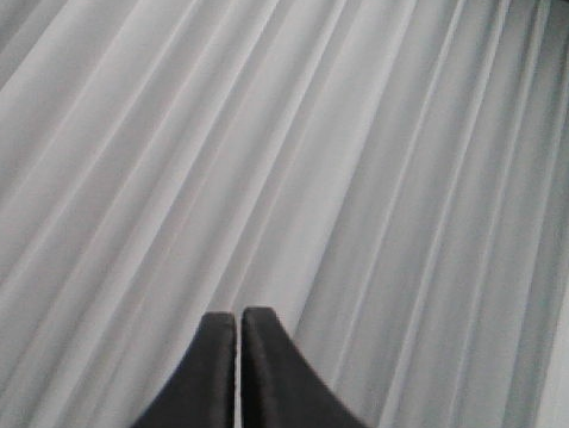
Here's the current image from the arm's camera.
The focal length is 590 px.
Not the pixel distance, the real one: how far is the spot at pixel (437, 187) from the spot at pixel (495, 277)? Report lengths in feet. ~1.0 feet.
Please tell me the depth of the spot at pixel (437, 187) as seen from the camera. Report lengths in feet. ~4.9 feet.
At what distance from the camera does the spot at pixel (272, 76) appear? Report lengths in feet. ~4.1 feet.
